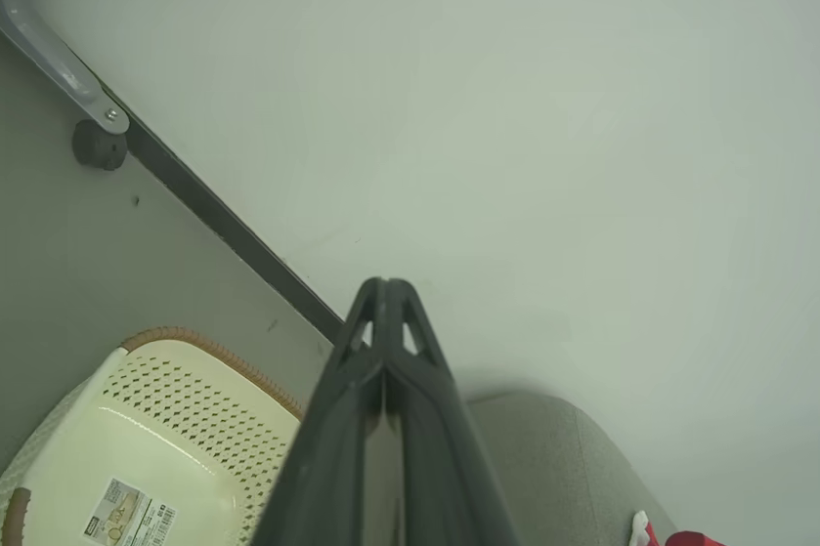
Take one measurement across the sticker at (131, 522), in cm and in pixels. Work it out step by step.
Physical span ≈ 7.9 cm
Endpoints: (97, 507), (165, 537)
Span in the image = sqrt((165 - 97)^2 + (537 - 507)^2) = 74 px
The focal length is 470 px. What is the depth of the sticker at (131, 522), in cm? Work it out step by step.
Distance = focal length * physical span / span in the image = 470 * 7.9 / 74 = 50.2 cm
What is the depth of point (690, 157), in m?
0.549
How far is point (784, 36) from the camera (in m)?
0.454
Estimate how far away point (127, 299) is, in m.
0.566
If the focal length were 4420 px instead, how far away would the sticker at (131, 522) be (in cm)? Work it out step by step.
Distance = focal length * physical span / span in the image = 4420 * 7.9 / 74 = 471.9 cm
